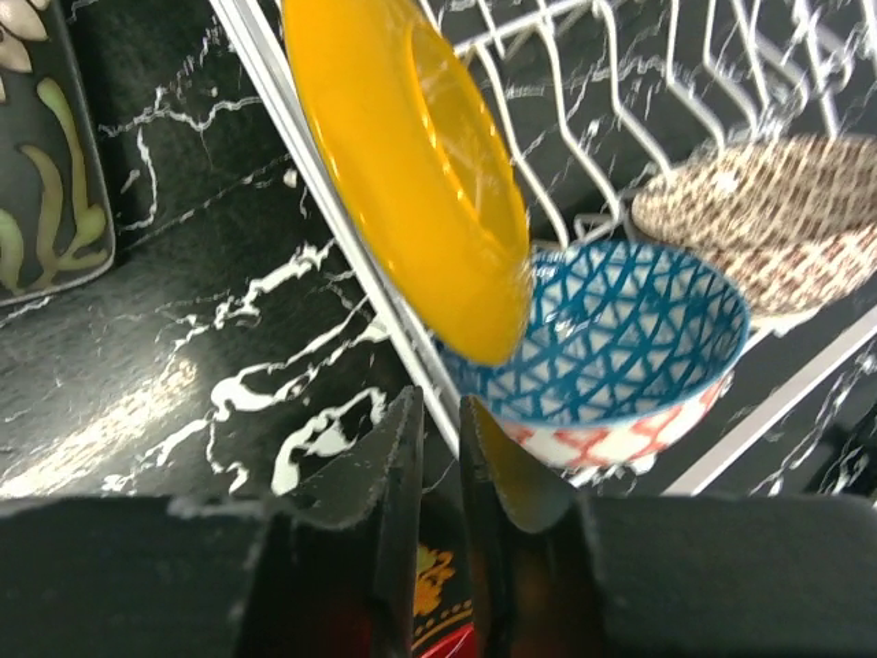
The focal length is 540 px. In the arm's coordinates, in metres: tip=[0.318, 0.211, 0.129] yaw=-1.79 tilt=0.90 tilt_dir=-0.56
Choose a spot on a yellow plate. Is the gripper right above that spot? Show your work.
Yellow plate: at (413, 150)
Spot straight below the gripper: (346, 367)
Error right in the picture ~ -0.006 m (measured parallel to the ground, though from here the point appears right of the landing spot)
Error up in the picture ~ 0.069 m
Picture right, in the arm's axes = (cos(yaw), sin(yaw)) = (cos(-1.79), sin(-1.79)) = (-0.217, -0.976)
Picture up, in the arm's axes = (-sin(yaw), cos(yaw)) = (0.976, -0.217)
Move = error right * picture right + error up * picture up = -0.006 * (-0.217, -0.976) + 0.069 * (0.976, -0.217) = (0.069, -0.009) m
Target = tip + move = (0.318, 0.211) + (0.069, -0.009) = (0.387, 0.202) m
Length of the move = sqrt(0.069**2 + (-0.009)**2) = 0.070 m
Lined up (within 0.02 m)? 0.070 >= 0.02, so no
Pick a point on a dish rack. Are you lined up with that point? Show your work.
Dish rack: at (774, 81)
Spot straight below the gripper: (346, 367)
Error right in the picture ~ 0.294 m
Error up in the picture ~ 0.180 m
Picture right, in the arm's axes = (cos(yaw), sin(yaw)) = (cos(-1.79), sin(-1.79)) = (-0.217, -0.976)
Picture up, in the arm's axes = (-sin(yaw), cos(yaw)) = (0.976, -0.217)
Move = error right * picture right + error up * picture up = 0.294 * (-0.217, -0.976) + 0.180 * (0.976, -0.217) = (0.112, -0.326) m
Target = tip + move = (0.318, 0.211) + (0.112, -0.326) = (0.430, -0.115) m
Length of the move = sqrt(0.112**2 + (-0.326)**2) = 0.345 m
Lined up (within 0.02 m)? 0.345 >= 0.02, so no
